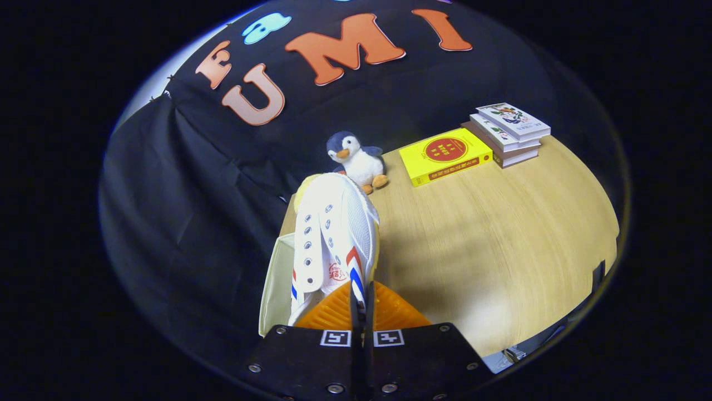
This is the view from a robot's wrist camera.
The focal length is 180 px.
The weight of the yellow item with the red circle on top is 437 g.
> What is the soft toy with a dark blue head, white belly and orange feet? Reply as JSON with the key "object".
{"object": "plush penguin"}
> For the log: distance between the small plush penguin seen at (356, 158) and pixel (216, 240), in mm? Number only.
813
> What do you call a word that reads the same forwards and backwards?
A palindrome
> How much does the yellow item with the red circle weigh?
The yellow item weighs 437 g.
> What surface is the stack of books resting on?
A light wooden tabletop
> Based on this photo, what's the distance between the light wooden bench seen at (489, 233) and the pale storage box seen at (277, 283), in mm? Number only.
468
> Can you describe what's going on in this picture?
A gripper with orange fingers is at a white shoe with red and blue stripes. Behind it are a plush penguin, a bright yellow book-like item with a red circle, and a small stack of books. Black cloth hangs at the back with large colourful letters on it.
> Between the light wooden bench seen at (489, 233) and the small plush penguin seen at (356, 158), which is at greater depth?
small plush penguin
